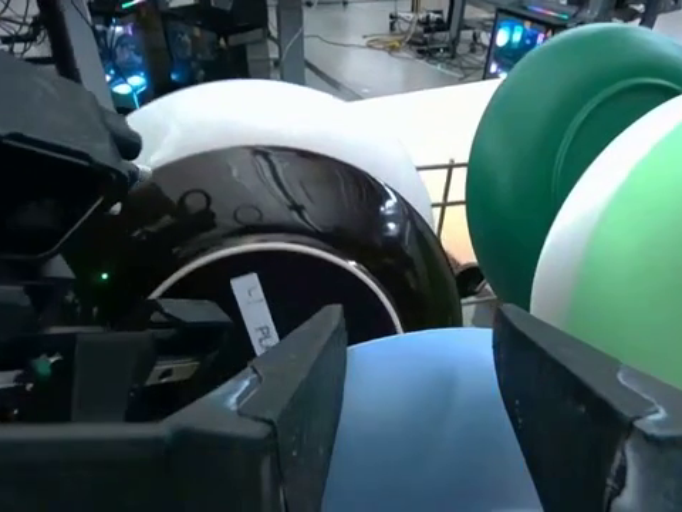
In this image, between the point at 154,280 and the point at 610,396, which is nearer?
the point at 610,396

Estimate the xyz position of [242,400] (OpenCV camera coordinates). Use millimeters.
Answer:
(-14, 20, 66)

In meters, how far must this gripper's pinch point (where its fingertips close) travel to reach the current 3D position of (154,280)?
0.104

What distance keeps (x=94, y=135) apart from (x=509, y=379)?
0.396ft

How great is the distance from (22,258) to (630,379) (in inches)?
5.72

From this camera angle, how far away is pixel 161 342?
140 millimetres

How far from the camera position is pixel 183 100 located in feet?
0.609

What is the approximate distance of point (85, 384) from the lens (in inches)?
5.03

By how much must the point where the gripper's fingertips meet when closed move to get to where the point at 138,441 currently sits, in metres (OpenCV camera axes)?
(-0.034, -0.005, -0.072)

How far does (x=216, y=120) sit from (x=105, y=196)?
0.061 m

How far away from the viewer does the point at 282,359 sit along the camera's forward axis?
3.10 inches

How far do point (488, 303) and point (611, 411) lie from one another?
0.370m

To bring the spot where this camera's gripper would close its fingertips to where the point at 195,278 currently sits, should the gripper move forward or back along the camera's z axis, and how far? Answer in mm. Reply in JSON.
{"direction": "forward", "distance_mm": 62}

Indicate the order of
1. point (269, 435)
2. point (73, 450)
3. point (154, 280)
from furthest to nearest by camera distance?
point (154, 280) > point (269, 435) > point (73, 450)

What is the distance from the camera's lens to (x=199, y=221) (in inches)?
6.64

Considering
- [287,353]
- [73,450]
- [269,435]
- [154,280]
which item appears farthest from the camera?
[154,280]

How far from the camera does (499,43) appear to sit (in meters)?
3.357

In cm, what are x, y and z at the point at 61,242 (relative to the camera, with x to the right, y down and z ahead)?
(-7.6, -0.4, 13.2)

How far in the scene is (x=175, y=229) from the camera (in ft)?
0.549

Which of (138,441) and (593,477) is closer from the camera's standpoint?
(138,441)

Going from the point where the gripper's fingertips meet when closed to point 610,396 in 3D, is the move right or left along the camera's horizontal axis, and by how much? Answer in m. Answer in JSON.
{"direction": "right", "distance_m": 0.018}

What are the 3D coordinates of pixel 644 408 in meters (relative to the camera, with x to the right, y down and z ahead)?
(0.040, 0.020, 0.057)

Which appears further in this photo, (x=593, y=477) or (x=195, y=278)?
(x=195, y=278)

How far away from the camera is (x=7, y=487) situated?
37mm

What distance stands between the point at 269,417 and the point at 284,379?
0.036ft

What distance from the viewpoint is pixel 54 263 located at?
0.134 metres

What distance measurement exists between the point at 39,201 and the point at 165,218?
44 millimetres
